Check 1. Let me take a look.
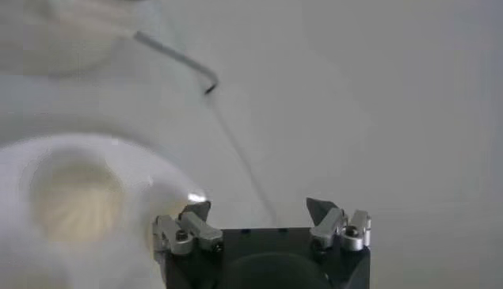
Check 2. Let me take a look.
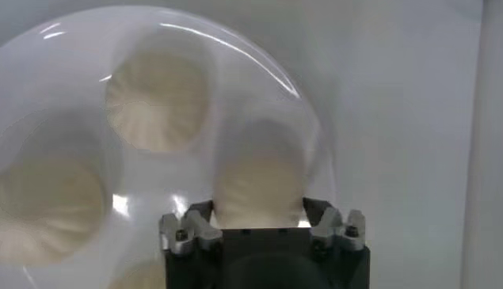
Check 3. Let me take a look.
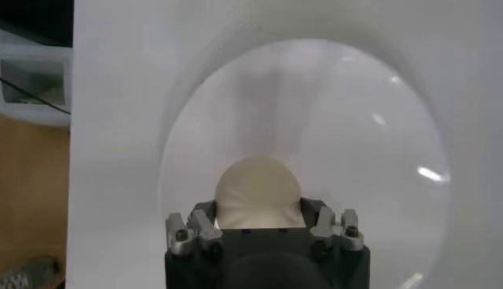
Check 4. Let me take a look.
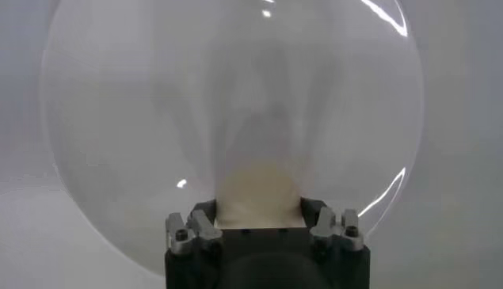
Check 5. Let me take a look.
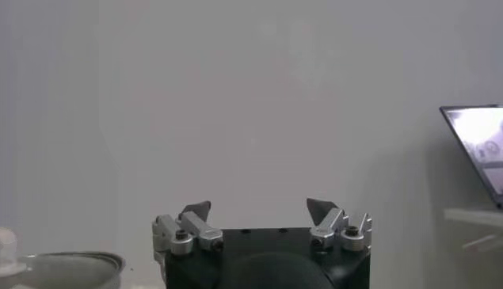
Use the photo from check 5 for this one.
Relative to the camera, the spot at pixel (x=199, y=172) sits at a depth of 639 mm.
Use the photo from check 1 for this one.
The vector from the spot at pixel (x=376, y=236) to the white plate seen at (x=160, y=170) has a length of 384 mm.
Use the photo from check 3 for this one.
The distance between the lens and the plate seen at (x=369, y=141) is 303 mm.
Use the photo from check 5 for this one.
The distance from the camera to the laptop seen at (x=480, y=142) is 575 mm.
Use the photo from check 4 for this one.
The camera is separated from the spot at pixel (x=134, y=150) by 223 mm.
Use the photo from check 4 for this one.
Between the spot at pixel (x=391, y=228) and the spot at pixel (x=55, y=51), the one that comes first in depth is the spot at pixel (x=55, y=51).
